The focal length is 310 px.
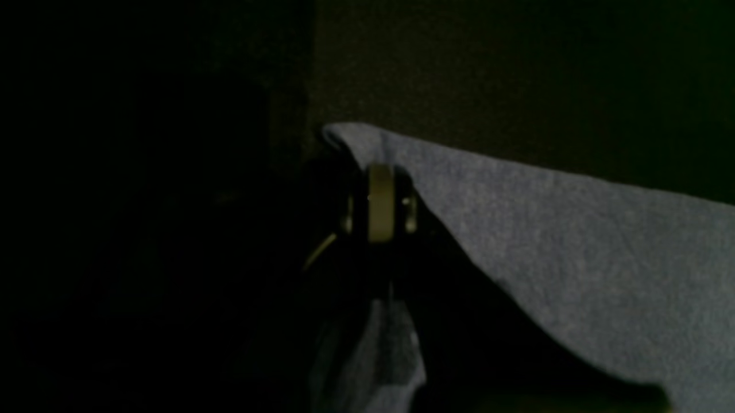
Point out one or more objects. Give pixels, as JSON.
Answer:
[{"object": "t-shirt", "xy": [573, 246]}]

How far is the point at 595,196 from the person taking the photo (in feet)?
0.46
